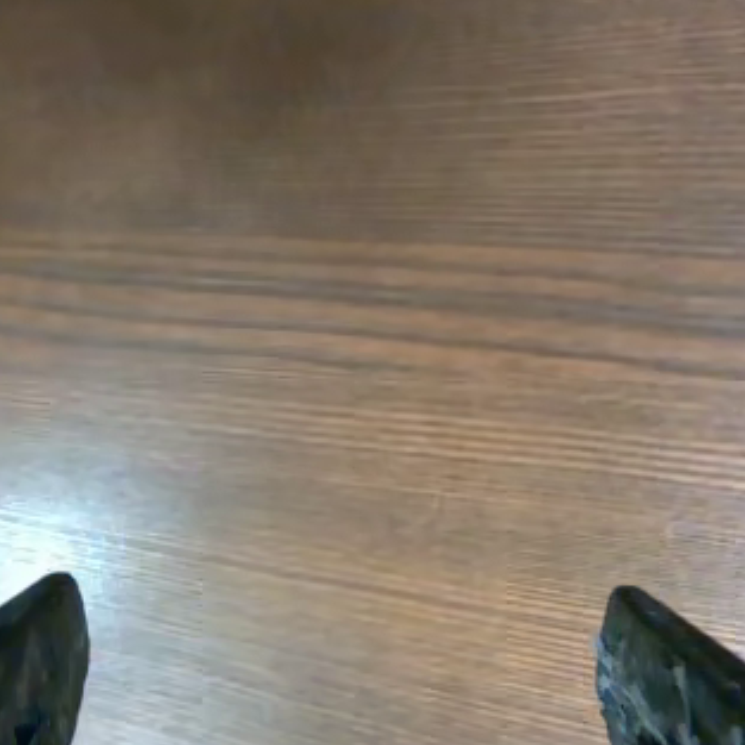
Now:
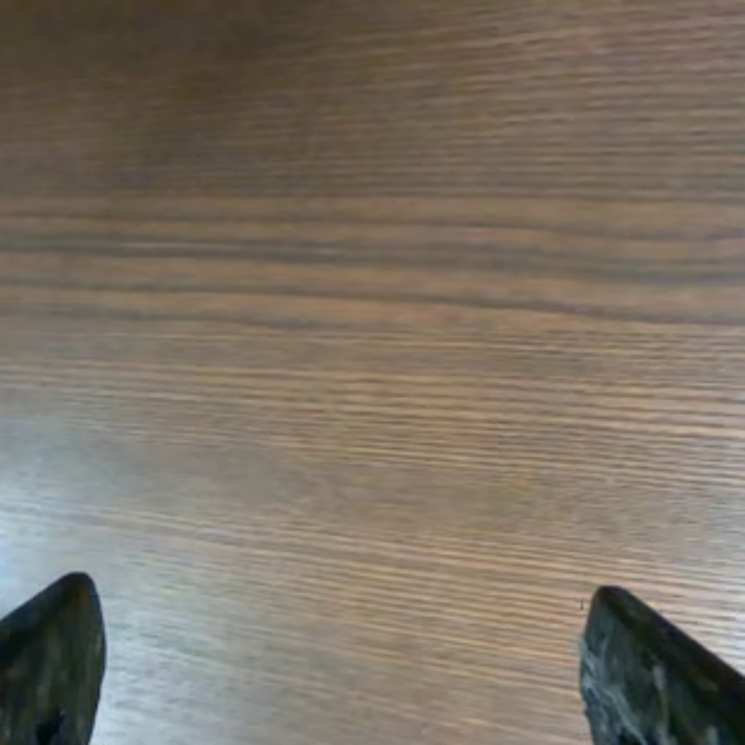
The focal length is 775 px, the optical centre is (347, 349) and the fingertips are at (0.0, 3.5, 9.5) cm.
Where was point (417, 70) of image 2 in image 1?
[488, 122]
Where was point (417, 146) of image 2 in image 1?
[486, 196]
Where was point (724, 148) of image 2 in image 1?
out of view
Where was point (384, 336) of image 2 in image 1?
[446, 380]
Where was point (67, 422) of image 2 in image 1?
[130, 450]
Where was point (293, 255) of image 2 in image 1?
[360, 298]
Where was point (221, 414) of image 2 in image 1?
[280, 448]
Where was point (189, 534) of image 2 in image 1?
[243, 564]
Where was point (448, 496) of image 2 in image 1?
[505, 540]
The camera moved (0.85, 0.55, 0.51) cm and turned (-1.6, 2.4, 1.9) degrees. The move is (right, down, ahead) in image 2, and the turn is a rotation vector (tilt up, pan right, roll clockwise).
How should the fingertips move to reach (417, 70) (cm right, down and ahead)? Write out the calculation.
Match in image 1: (488, 122)
Lens distortion: small
With the camera's turn undone = (488, 122) rotated by (1.6, -2.4, -1.9) degrees = (448, 96)
Parallax in x = 448 - 417 = 31 px
Pixels from centre = 448 - 347 = 101 px
Depth = (focal length * move right - pixels from centre * move ahead) / parallax = (775 * 0.85 - 101 * 0.51) / 31 = (658.75 - 51.51) / 31 = 607.24 / 31 = 19.6 cm
Right of the camera = (x - centre x) * depth / focal length = (417 - 347) * 19.6 / 775 = 1.8 cm
Down from the camera = (y - centre y) * depth / focal length = (70 - 349) * 19.6 / 775 = -7.1 cm
Offset = (right, down, depth) - fingertips = (1.8, -7.1, 19.6) - (0.0, 3.5, 9.5) = (1.8, -10.6, 10.1) cm
If I closed now, would that point be between the fingertips? no
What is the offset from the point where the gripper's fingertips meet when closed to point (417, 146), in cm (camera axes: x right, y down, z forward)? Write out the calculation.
Match in image 1: (486, 196)
Lens distortion: small
With the camera's turn undone = (486, 196) rotated by (1.6, -2.4, -1.9) degrees = (448, 170)
Parallax in x = 448 - 417 = 31 px
Pixels from centre = 448 - 347 = 101 px
Depth = (focal length * move right - pixels from centre * move ahead) / parallax = (775 * 0.85 - 101 * 0.51) / 31 = (658.75 - 51.51) / 31 = 607.24 / 31 = 19.6 cm
Right of the camera = (x - centre x) * depth / focal length = (417 - 347) * 19.6 / 775 = 1.8 cm
Down from the camera = (y - centre y) * depth / focal length = (146 - 349) * 19.6 / 775 = -5.1 cm
Offset = (right, down, depth) - fingertips = (1.8, -5.1, 19.6) - (0.0, 3.5, 9.5) = (1.8, -8.6, 10.1) cm
If I closed now, would that point be between the fingertips? no
